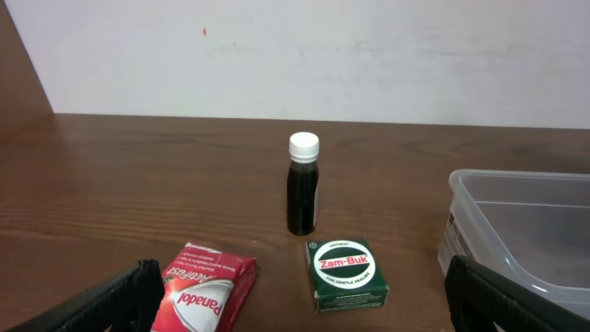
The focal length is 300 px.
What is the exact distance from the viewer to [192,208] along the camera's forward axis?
0.382 metres

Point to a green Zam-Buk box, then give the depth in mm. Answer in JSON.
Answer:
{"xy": [348, 275], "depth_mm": 266}

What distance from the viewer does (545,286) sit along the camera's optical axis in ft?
0.571

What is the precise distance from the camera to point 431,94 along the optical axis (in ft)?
1.880

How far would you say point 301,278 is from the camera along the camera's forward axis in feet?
0.965

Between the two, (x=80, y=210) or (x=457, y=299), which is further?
(x=80, y=210)

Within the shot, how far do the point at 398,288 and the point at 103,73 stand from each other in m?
0.655

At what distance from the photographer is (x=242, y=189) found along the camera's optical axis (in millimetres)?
418

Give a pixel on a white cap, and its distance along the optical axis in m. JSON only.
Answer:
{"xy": [304, 147], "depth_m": 0.287}

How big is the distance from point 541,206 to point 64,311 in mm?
356

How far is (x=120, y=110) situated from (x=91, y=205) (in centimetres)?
32.6

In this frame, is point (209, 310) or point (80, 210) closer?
point (209, 310)

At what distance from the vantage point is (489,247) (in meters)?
0.208

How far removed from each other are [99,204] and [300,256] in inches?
10.86

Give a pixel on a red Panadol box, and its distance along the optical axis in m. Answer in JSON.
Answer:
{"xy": [205, 290], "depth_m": 0.238}

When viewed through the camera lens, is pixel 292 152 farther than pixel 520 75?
No

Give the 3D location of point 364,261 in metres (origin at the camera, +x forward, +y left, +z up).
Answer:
(0.278, -0.063, -0.088)

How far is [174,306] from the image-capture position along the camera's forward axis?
0.228 metres

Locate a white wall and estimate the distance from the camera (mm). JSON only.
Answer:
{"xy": [295, 55], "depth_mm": 554}

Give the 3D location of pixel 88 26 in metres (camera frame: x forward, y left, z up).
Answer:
(0.553, 0.391, 0.263)

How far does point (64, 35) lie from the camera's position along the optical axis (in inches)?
22.26
